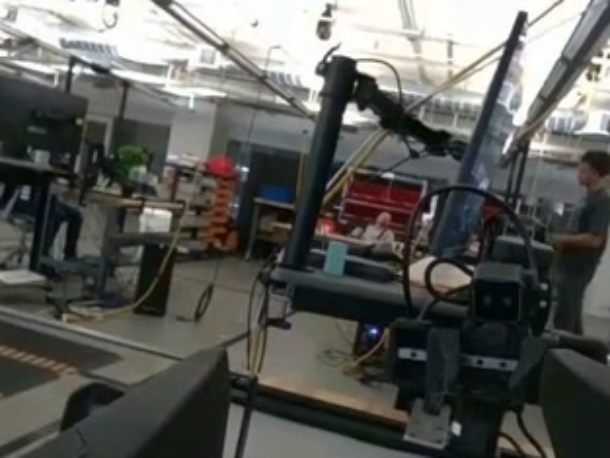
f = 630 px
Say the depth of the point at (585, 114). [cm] 393.8
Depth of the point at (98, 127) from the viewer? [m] 4.408
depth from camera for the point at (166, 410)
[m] 0.079
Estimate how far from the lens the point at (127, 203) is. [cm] 350.7
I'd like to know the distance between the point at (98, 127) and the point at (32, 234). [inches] 41.8
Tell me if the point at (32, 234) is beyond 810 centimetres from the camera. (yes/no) no
